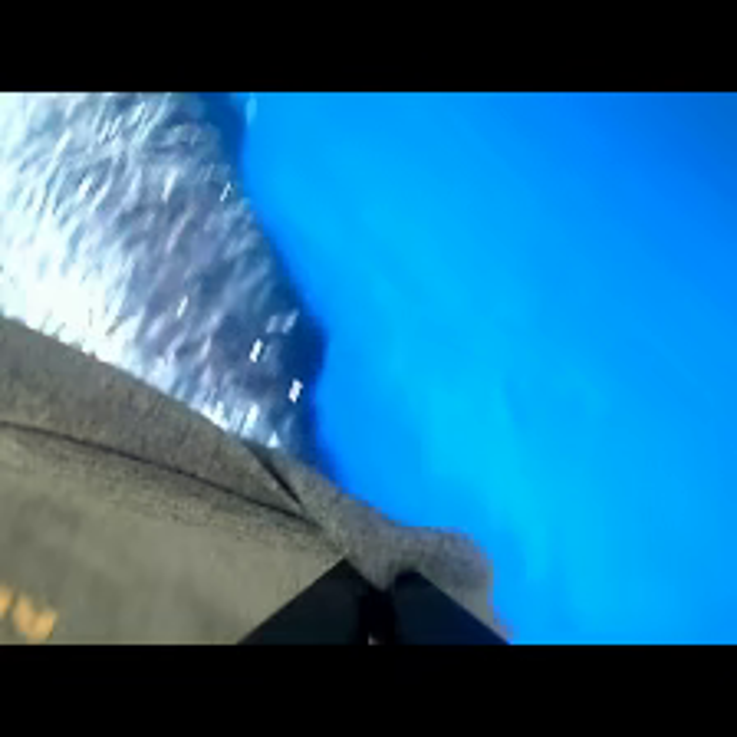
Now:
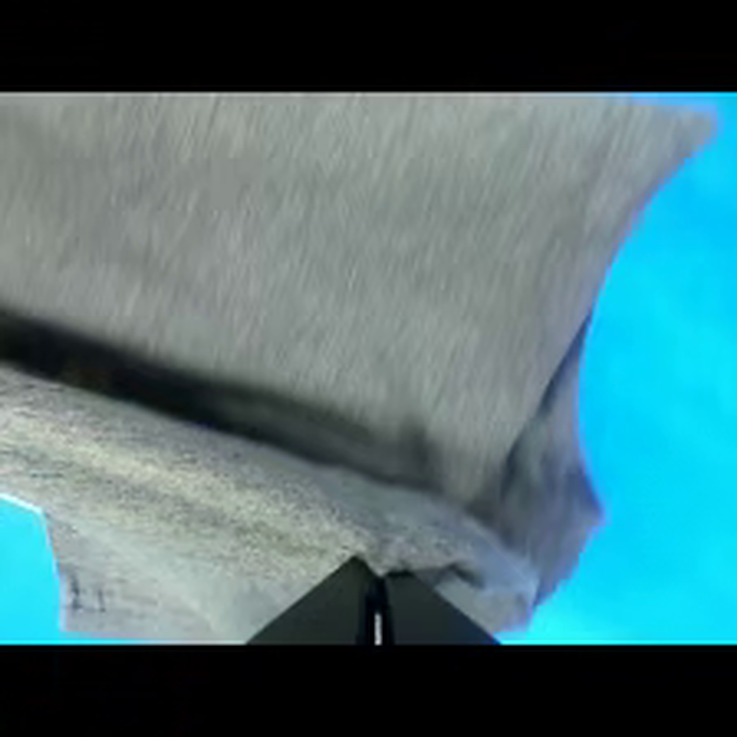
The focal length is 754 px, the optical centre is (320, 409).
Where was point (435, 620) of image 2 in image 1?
on the gripper
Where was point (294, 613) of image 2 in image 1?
on the gripper
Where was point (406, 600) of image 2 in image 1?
on the gripper
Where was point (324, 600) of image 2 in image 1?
on the gripper
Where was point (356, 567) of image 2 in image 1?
on the gripper
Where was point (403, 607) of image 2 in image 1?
on the gripper
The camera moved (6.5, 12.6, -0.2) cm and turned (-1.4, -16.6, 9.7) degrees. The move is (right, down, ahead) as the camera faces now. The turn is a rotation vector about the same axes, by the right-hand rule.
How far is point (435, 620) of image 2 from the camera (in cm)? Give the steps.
Match in image 1: it moves with the camera, so can't triangulate
Depth ~ 12.4 cm
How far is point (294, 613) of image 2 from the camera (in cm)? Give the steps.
Match in image 1: it moves with the camera, so can't triangulate
Depth ~ 12.6 cm
